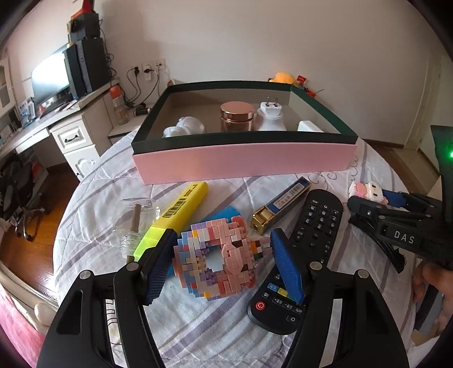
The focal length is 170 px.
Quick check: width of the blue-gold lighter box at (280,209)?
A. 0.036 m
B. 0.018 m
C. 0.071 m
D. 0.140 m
B.
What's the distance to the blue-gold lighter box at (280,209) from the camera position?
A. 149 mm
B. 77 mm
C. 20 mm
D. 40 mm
A.
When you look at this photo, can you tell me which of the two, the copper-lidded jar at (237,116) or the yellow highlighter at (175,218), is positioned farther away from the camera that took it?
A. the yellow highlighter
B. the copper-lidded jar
B.
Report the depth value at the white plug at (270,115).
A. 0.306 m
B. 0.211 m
B.
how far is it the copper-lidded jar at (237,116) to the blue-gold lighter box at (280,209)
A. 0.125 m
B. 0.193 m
A.
